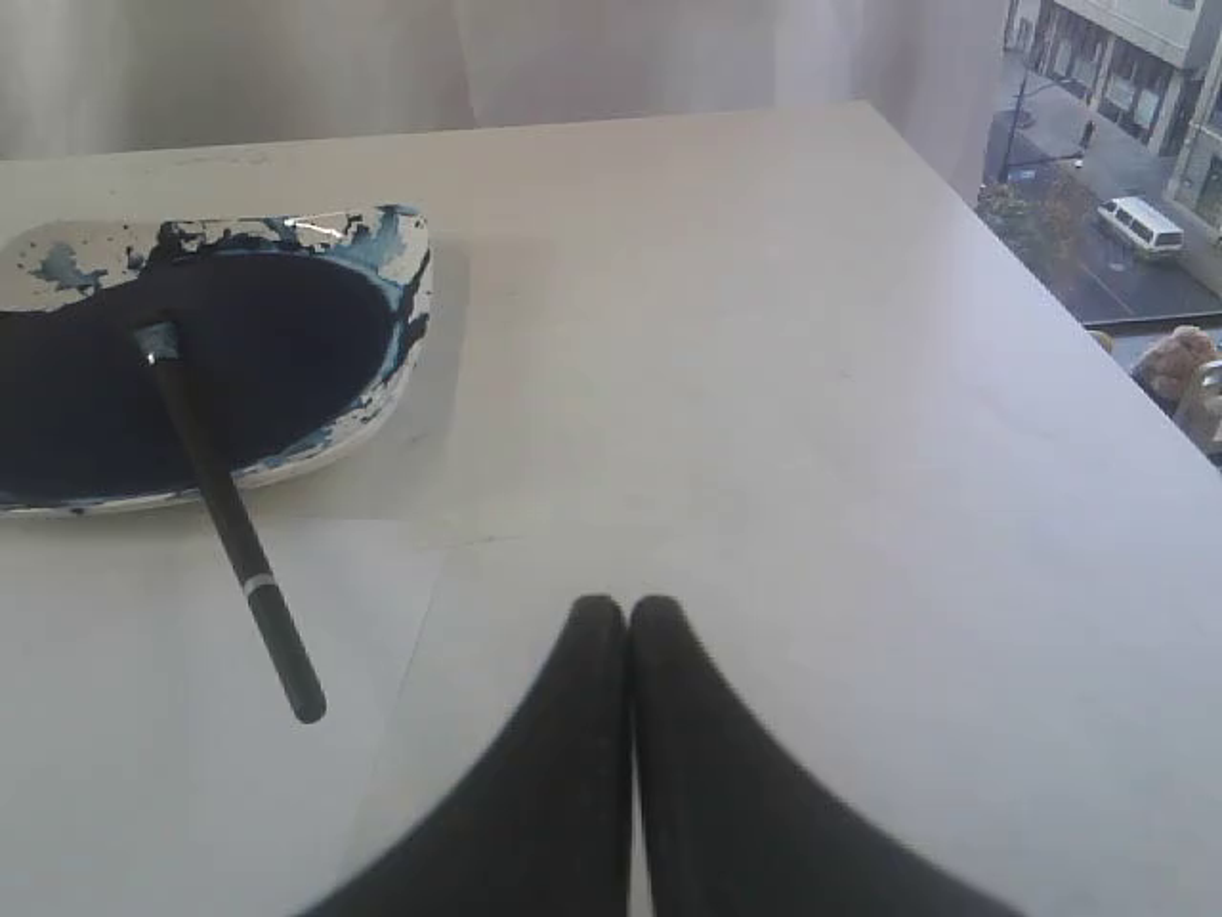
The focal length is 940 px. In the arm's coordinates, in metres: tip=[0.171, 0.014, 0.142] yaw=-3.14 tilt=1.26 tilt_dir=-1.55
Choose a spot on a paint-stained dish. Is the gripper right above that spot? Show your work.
Paint-stained dish: pixel (298, 314)
Spot straight below the gripper: below the image
Error right in the image ≈ -0.157 m
Error up in the image ≈ 0.330 m
Image right, in the arm's axes = (cos(yaw), sin(yaw)) = (cos(-3.14), sin(-3.14)) = (-1.000, -0.002)
Image up, in the arm's axes = (-sin(yaw), cos(yaw)) = (0.002, -1.000)
Move = error right × image right + error up × image up = -0.157 × (-1.000, -0.002) + 0.330 × (0.002, -1.000) = (0.158, -0.330) m
New position = tip + move = (0.171, 0.014) + (0.158, -0.330) = (0.329, -0.316) m
Distance to move = √(0.158² + (-0.330)²) = 0.366 m
Lined up (within 0.02 m)? 0.366 ≥ 0.02, so no
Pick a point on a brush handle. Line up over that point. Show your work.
Brush handle: pixel (172, 373)
Spot straight below the gripper: below the image
Error right in the image ≈ -0.199 m
Error up in the image ≈ 0.273 m
Image right, in the arm's axes = (cos(yaw), sin(yaw)) = (cos(-3.14), sin(-3.14)) = (-1.000, -0.002)
Image up, in the arm's axes = (-sin(yaw), cos(yaw)) = (0.002, -1.000)
Move = error right × image right + error up × image up = -0.199 × (-1.000, -0.002) + 0.273 × (0.002, -1.000) = (0.200, -0.273) m
New position = tip + move = (0.171, 0.014) + (0.200, -0.273) = (0.371, -0.259) m
Distance to move = √(0.200² + (-0.273)²) = 0.338 m
Lined up before the move (within 0.02 m)? 0.338 ≥ 0.02, so no
